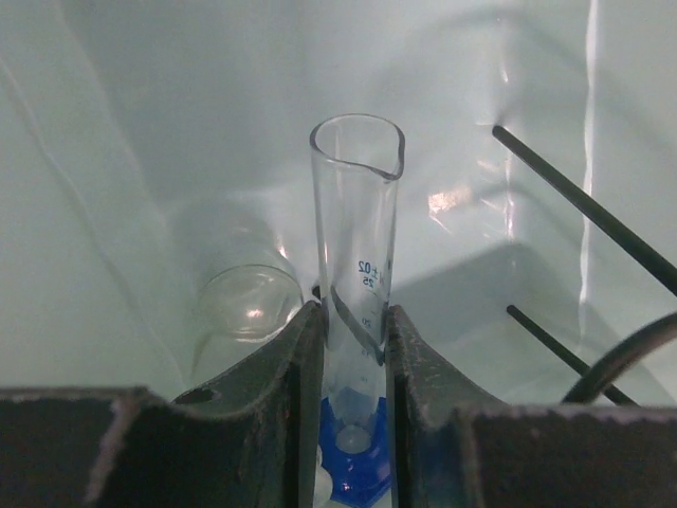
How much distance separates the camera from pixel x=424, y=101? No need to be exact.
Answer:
about 19cm
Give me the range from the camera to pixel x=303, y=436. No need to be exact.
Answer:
about 10cm
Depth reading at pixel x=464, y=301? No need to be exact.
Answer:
about 25cm
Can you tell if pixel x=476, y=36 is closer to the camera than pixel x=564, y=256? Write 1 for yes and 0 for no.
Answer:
1
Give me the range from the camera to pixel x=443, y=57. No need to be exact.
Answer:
about 19cm
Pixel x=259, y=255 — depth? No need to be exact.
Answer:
about 20cm
